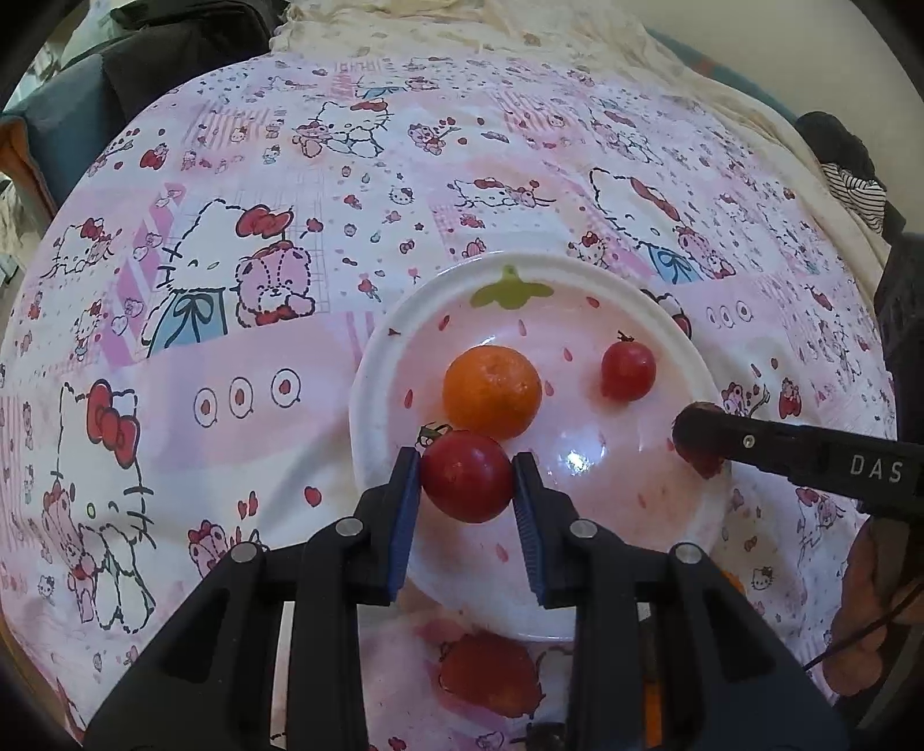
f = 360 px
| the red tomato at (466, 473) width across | 0.029 m |
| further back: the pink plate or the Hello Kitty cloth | The pink plate |
